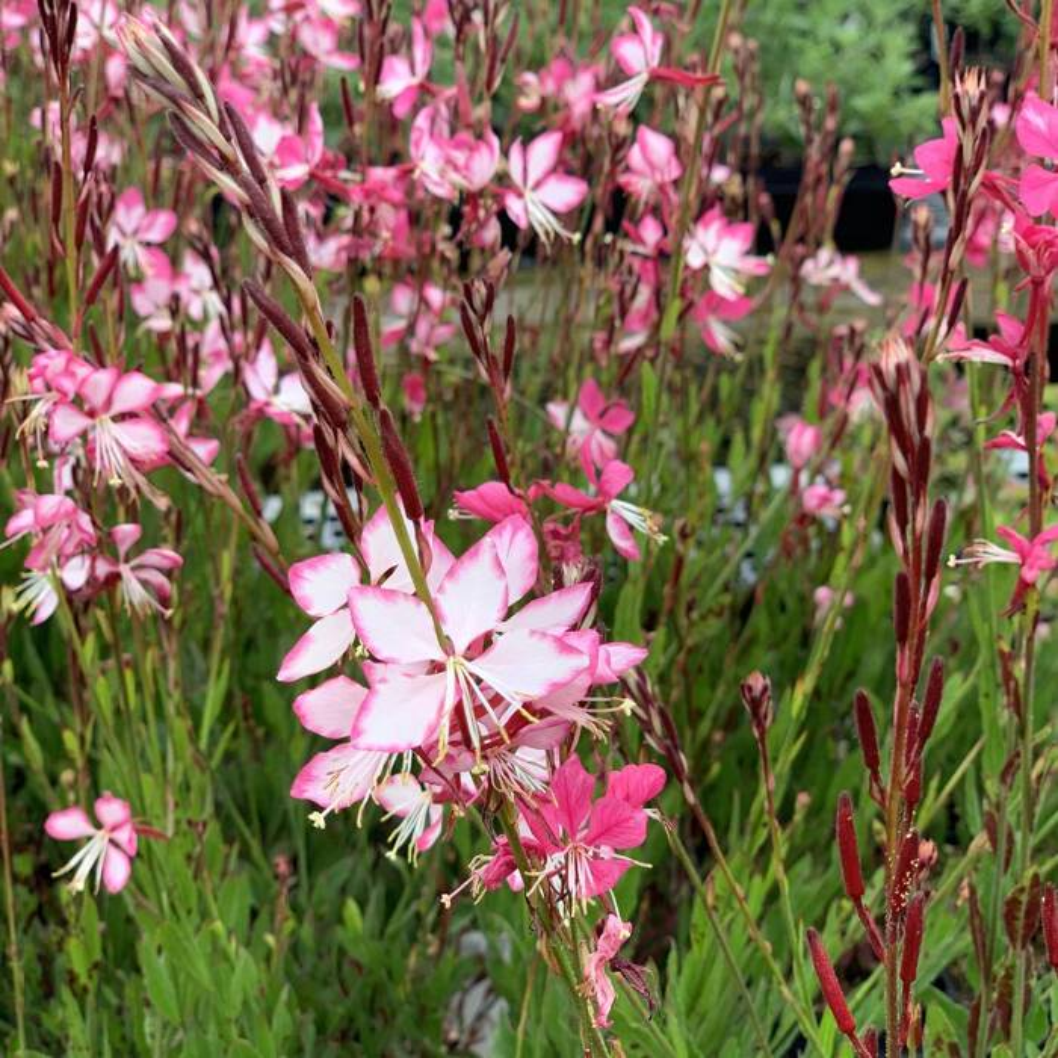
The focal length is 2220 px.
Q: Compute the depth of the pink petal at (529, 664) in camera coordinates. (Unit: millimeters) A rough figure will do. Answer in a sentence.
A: The depth of the pink petal at (529, 664) is 303 millimetres.
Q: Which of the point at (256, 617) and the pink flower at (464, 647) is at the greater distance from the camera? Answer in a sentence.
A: Of the point at (256, 617) and the pink flower at (464, 647), the more distant from the viewpoint is the point at (256, 617).
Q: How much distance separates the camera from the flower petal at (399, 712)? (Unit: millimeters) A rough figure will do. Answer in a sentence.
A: Along the camera's viewing axis, the flower petal at (399, 712) is 297 millimetres out.
